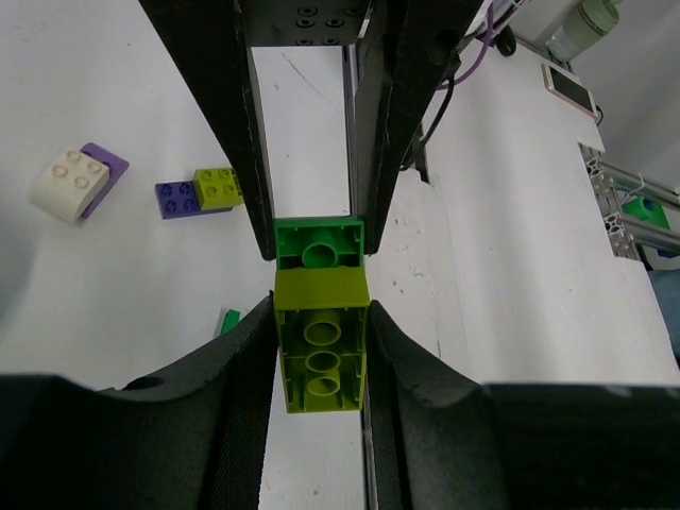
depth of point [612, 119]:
95 cm
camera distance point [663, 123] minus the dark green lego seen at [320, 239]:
76 cm
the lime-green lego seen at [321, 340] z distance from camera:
14 cm
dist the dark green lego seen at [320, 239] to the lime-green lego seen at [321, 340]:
3 cm
